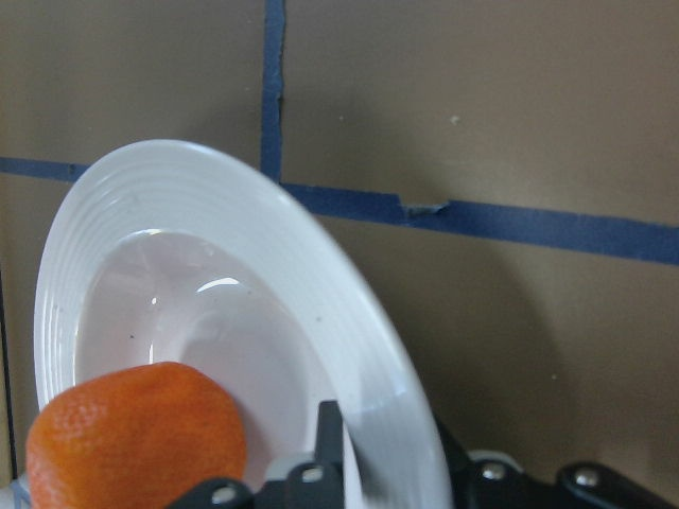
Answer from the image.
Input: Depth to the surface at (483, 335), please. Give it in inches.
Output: 5.7 in
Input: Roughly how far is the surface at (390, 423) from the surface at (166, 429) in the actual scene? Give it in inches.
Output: 3.4 in
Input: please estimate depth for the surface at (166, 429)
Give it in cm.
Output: 16.3 cm
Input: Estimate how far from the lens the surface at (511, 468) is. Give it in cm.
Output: 11.4 cm
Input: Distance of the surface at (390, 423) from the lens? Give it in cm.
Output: 11.6 cm
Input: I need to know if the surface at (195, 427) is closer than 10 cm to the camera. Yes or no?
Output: no
